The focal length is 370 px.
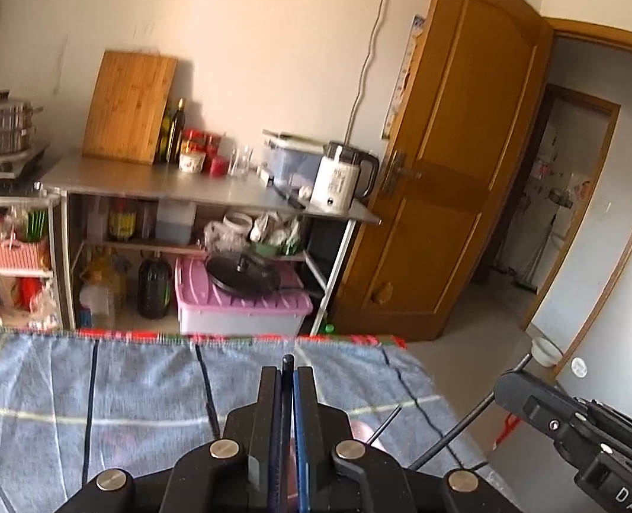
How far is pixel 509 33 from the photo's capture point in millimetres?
1267

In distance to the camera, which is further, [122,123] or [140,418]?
[122,123]

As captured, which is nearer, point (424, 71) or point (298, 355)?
point (298, 355)

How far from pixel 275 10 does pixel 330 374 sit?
1.429 metres

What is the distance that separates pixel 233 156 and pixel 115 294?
777mm

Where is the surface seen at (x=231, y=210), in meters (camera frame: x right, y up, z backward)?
(-0.381, 0.211, -1.627)

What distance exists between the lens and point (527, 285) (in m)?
3.592

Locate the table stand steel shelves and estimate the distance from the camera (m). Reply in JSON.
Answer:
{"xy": [205, 189], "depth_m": 1.211}

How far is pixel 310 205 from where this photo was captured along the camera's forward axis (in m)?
1.285

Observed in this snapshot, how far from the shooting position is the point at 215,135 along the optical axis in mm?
1449

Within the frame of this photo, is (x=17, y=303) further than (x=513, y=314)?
No

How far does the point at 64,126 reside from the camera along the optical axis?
1.166 m

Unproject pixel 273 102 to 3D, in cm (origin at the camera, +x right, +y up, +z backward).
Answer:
(-17.4, 66.8, -147.2)

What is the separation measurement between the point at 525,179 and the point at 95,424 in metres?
3.560

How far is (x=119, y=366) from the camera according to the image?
0.445 meters

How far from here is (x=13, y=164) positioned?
836mm

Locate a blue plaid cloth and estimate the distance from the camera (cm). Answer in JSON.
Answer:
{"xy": [87, 419], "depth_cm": 35.1}

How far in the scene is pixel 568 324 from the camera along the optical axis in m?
2.300

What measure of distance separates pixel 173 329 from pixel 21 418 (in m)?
1.249

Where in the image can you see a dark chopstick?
[288,363]

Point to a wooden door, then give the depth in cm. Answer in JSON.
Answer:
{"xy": [448, 147], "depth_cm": 145.9}
